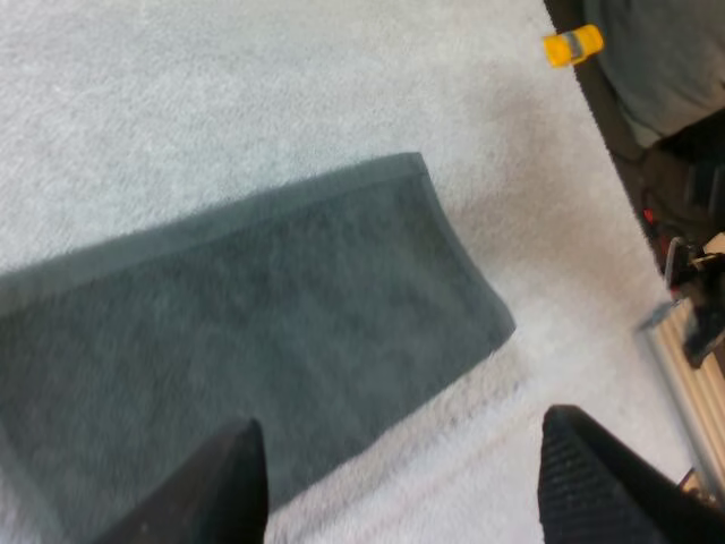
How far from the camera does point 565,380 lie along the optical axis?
49.5 cm

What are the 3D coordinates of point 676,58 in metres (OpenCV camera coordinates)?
(0.481, -0.363, 1.117)

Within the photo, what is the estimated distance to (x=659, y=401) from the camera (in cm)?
57.1

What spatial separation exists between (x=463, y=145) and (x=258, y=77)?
6.56 inches

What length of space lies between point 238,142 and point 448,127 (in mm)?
176

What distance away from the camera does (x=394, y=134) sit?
17.39 inches

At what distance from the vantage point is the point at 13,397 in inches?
10.34

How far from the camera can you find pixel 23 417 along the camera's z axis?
0.263 metres

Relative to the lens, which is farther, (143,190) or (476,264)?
(476,264)

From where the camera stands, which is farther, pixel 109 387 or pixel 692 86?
pixel 692 86

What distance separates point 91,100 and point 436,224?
0.717ft

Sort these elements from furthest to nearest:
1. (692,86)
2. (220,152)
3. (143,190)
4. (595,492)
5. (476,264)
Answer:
(692,86), (476,264), (220,152), (143,190), (595,492)

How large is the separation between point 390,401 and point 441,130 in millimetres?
197

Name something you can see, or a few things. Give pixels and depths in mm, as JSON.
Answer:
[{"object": "towel", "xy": [250, 329], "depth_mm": 336}]

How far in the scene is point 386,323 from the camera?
39.6 cm

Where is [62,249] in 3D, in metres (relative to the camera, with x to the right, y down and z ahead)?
(-0.130, -0.014, 0.288)

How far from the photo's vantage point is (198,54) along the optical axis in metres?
0.356

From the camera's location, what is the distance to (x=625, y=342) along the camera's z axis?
56.2 cm
